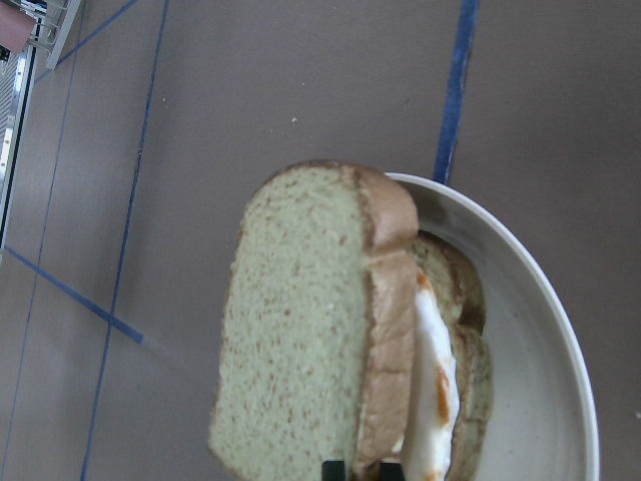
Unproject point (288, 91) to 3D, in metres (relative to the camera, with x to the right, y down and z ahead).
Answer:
(-0.023, -0.103, 0.325)

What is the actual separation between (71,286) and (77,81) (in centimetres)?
37.5

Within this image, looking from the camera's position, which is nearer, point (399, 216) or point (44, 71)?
point (399, 216)

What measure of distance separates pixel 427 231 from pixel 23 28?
1.016 meters

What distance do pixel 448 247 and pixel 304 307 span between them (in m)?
0.068

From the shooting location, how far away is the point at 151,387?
0.420m

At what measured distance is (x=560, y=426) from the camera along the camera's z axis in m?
0.158

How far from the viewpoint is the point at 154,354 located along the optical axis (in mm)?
426

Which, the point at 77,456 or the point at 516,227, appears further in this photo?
the point at 77,456

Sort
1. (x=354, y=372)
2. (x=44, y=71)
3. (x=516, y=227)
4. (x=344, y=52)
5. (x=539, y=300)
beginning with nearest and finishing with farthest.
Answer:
(x=354, y=372), (x=539, y=300), (x=516, y=227), (x=344, y=52), (x=44, y=71)

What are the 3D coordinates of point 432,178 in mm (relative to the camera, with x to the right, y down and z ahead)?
(54, -29, 225)

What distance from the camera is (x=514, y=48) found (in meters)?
0.202

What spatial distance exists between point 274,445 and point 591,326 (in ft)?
0.392

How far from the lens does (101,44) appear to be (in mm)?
716

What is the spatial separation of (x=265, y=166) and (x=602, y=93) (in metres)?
0.216

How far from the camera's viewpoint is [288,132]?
31.8cm

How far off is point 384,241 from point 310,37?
0.223m

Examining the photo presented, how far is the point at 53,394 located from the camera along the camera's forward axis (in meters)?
0.644

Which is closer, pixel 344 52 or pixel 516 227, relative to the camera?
pixel 516 227

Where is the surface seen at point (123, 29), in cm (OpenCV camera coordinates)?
(-27.5, -29.1, 64.1)

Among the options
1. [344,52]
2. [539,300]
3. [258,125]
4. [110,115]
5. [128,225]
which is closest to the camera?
[539,300]

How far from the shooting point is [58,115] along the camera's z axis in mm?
880

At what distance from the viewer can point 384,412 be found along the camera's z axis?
135 millimetres
